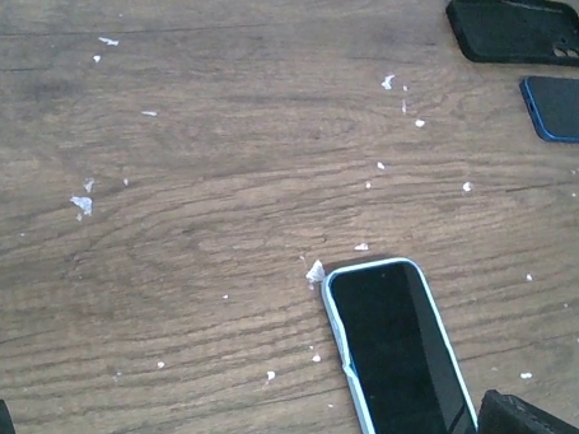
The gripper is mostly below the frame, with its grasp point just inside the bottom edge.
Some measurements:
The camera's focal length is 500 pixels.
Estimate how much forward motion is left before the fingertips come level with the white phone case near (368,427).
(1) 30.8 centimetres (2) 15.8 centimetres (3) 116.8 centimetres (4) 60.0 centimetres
2
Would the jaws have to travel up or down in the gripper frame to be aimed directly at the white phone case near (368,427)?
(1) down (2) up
1
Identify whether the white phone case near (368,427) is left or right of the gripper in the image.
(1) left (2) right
2
